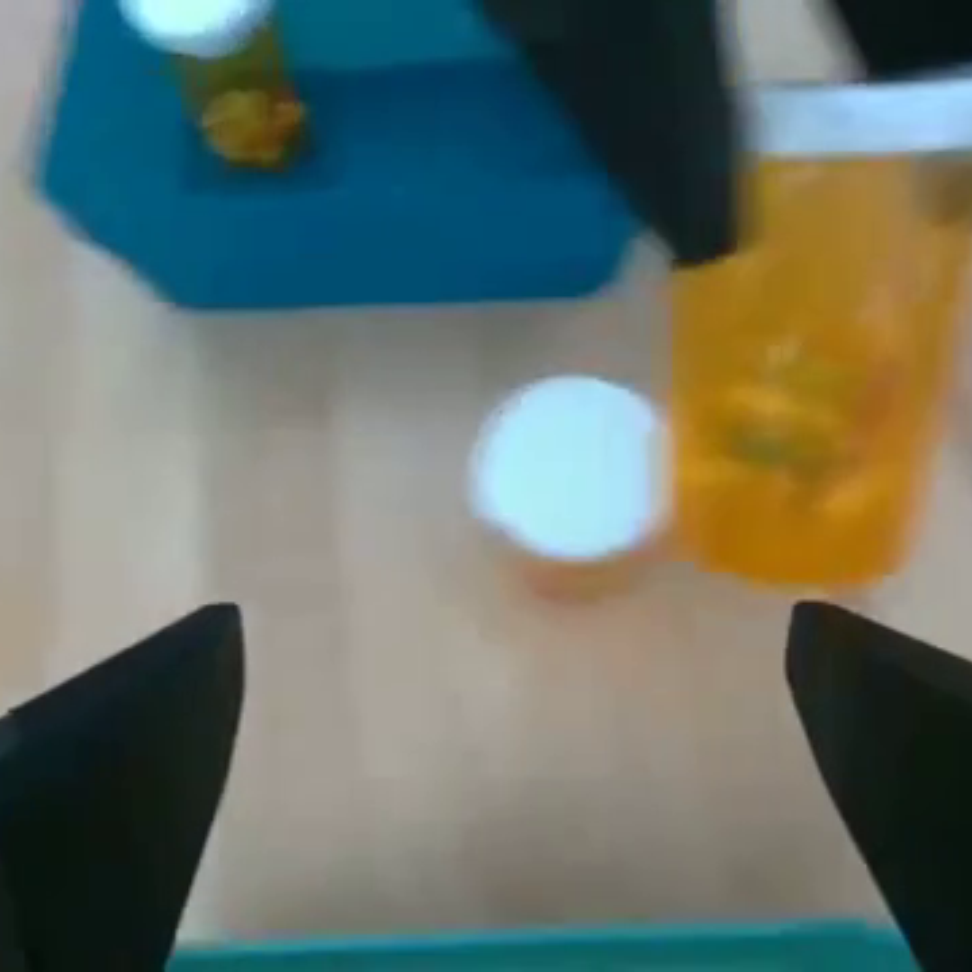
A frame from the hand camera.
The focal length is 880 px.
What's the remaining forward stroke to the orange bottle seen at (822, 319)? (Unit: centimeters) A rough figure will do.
1 centimeter
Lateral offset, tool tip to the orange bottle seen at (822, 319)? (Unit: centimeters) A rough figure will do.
right by 4 centimeters
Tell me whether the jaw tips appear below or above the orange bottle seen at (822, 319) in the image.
below
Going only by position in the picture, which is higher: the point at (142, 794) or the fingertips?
the fingertips
